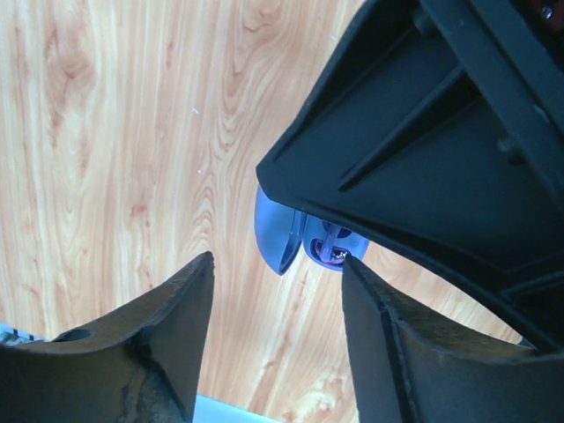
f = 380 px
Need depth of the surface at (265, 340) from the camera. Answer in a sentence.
The range from the camera to the surface at (265, 340) is 50.4 cm.
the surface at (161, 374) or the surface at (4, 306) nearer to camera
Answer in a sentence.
Looking at the surface at (161, 374) and the surface at (4, 306), what sits nearer the lens is the surface at (161, 374).
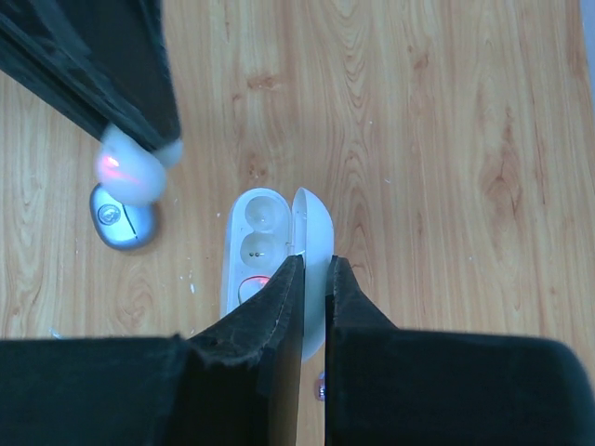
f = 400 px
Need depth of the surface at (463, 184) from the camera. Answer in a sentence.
The range from the camera to the surface at (463, 184) is 43.1 cm.
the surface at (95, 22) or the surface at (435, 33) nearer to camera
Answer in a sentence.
Looking at the surface at (95, 22) and the surface at (435, 33), what sits nearer the lens is the surface at (95, 22).
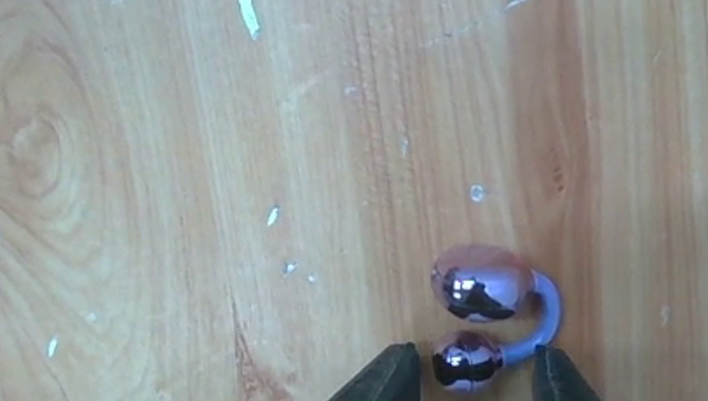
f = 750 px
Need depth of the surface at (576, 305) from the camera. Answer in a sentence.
The range from the camera to the surface at (576, 305) is 14.4 cm.
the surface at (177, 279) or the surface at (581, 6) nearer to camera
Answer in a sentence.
Looking at the surface at (177, 279) and the surface at (581, 6), what sits nearer the lens is the surface at (581, 6).
